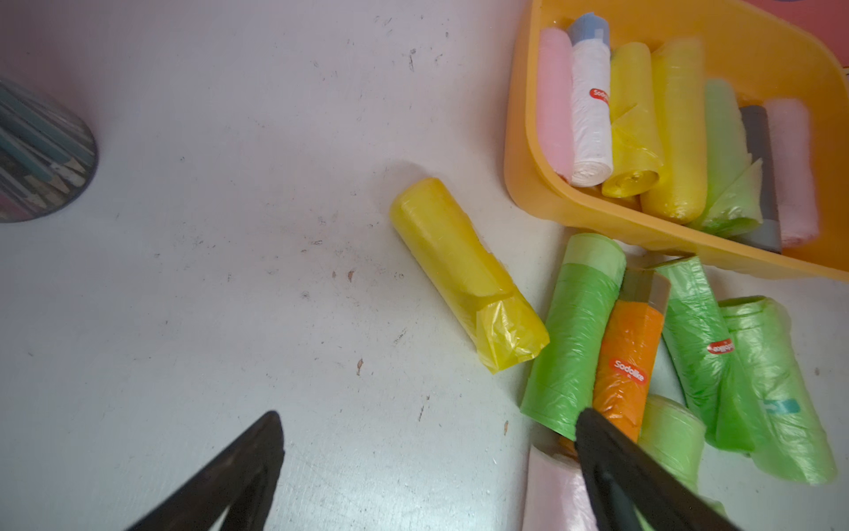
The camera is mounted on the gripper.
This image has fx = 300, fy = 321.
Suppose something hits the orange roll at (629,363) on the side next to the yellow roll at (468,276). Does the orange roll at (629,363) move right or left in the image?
right

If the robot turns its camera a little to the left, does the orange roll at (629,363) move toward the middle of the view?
no

